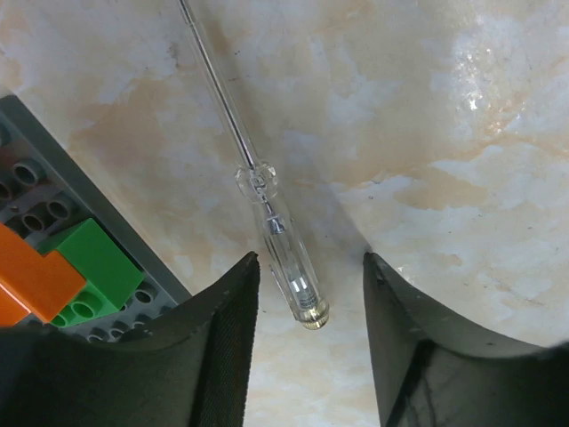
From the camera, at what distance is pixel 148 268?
0.546 feet

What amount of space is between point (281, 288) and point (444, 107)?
9.8 cm

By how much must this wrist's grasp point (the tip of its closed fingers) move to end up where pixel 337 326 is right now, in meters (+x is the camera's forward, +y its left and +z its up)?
(0.025, -0.013, -0.032)

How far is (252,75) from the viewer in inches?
4.64

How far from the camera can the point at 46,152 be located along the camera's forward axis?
0.144 metres

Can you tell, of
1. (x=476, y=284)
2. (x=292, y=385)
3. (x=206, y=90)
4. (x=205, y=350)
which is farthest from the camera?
(x=292, y=385)

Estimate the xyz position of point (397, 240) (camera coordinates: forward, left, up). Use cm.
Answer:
(14.0, -4.2, -1.0)

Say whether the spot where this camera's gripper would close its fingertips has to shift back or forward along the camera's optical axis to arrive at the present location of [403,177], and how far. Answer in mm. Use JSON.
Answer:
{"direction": "back", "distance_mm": 23}

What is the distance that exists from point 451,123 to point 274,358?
0.471ft

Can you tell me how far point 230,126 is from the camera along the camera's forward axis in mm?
129

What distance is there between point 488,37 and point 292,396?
19.5 cm

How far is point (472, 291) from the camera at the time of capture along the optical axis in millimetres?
146

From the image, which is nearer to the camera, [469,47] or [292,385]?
[469,47]

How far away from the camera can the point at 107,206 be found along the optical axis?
157 millimetres

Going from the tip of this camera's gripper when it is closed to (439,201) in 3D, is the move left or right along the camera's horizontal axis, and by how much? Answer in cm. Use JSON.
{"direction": "right", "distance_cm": 4.2}

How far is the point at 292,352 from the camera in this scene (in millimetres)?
191

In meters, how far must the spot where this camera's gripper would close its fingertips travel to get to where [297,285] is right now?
0.014

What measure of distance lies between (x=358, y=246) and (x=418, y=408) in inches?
3.10

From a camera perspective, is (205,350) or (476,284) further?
(476,284)

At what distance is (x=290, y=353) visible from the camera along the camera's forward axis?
192 mm

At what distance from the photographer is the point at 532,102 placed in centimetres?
10.4

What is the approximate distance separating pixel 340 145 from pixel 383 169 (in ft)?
0.054

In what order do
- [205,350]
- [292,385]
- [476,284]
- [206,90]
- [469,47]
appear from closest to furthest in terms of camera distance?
[205,350] → [469,47] → [206,90] → [476,284] → [292,385]

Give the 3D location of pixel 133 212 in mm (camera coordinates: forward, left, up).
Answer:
(160, 61, 1)

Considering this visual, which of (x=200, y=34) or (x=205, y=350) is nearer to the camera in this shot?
(x=205, y=350)

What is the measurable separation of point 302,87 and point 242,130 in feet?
0.083

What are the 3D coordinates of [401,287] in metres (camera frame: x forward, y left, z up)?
(0.110, -0.034, -0.022)
